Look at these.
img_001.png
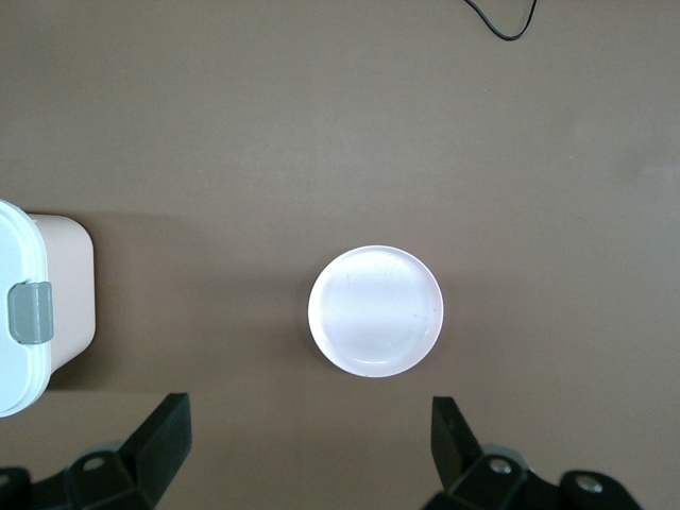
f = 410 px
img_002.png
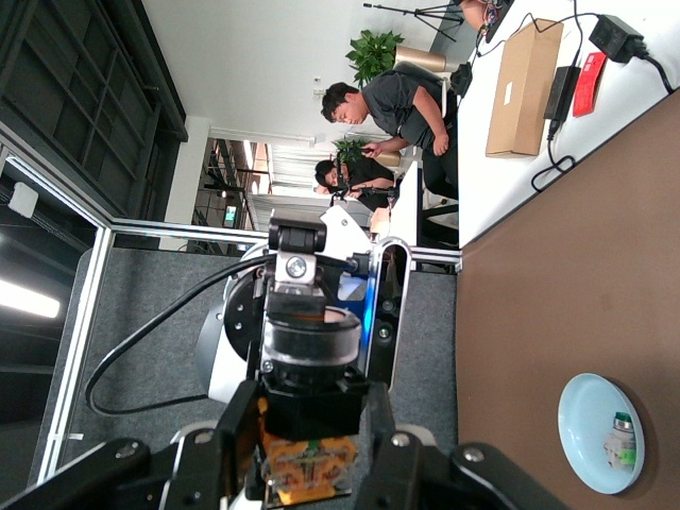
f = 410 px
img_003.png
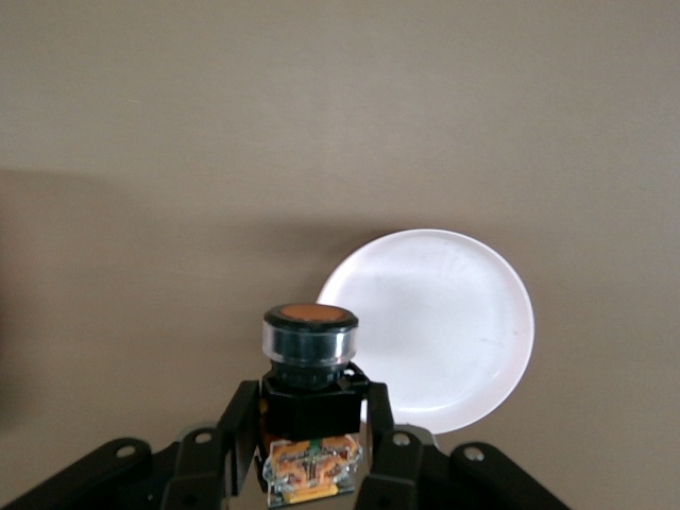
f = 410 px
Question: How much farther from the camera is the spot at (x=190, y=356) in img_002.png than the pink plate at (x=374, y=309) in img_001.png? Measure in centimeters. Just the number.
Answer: 73.6

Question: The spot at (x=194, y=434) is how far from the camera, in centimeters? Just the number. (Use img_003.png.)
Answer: 11.8

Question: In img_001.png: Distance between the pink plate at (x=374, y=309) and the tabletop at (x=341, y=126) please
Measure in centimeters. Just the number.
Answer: 25.5

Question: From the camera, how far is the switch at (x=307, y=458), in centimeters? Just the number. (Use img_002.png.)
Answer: 14.2

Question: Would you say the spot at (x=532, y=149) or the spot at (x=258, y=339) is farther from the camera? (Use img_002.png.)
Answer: spot at (x=532, y=149)

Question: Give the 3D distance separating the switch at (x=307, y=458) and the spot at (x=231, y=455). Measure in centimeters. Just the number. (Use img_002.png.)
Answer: 3.2

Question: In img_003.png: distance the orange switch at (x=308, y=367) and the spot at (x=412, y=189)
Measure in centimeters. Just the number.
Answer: 23.4

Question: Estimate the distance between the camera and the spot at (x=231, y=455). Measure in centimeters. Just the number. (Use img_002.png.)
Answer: 12.1

